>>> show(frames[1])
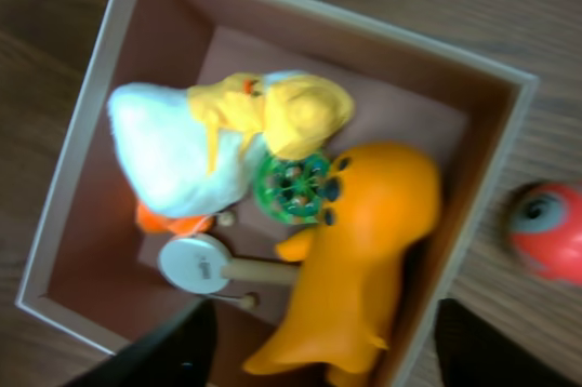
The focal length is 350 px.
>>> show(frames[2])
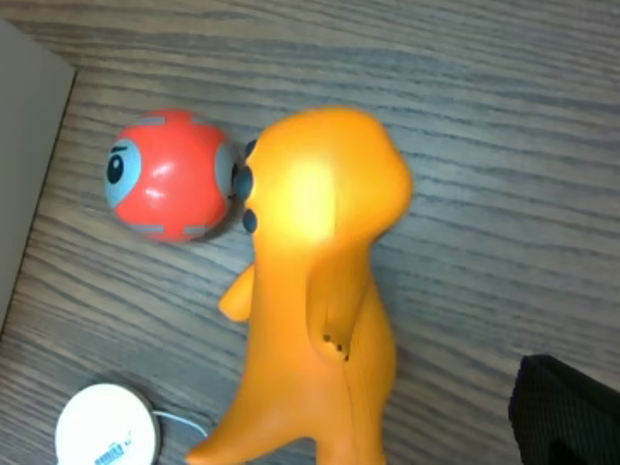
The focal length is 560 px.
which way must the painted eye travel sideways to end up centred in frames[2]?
right
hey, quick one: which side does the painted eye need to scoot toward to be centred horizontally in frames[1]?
left
